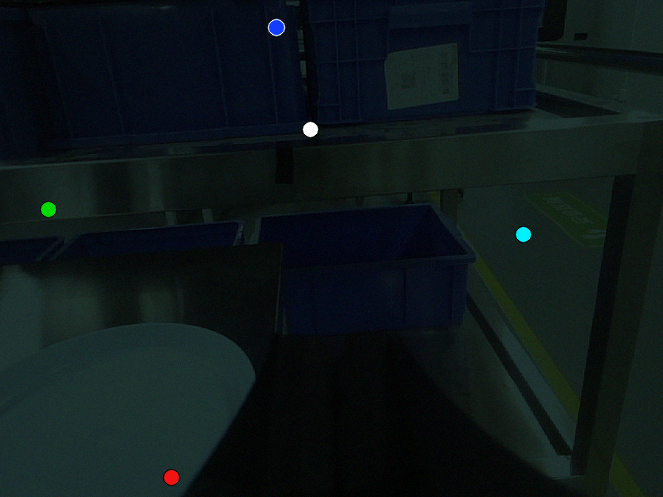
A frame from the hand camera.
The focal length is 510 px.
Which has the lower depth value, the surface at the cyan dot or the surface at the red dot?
The surface at the red dot
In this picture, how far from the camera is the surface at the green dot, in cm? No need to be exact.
53 centimetres
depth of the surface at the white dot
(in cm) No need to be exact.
70 centimetres
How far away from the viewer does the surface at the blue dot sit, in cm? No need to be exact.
66 centimetres
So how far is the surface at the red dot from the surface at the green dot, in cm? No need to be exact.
37 centimetres
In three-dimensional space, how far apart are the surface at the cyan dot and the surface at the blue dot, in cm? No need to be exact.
225 centimetres
